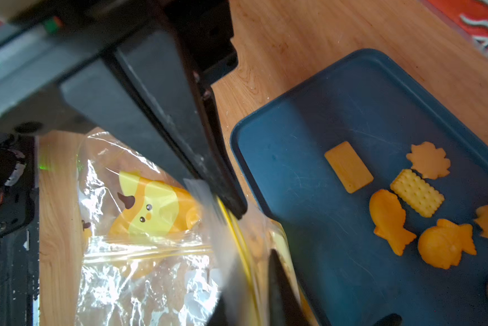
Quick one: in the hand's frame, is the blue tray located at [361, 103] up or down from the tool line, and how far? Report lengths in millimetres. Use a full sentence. The gripper's vertical error to the blue tray located at [361, 103], expressed in its own frame, is 26 mm up.
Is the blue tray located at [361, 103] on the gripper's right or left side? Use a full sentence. From the hand's current position, the blue tray located at [361, 103] is to the right.
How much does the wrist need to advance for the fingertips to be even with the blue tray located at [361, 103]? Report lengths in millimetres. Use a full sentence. Projected onto the approach axis, the distance from the fingertips to the blue tray located at [361, 103] comes to 215 mm.
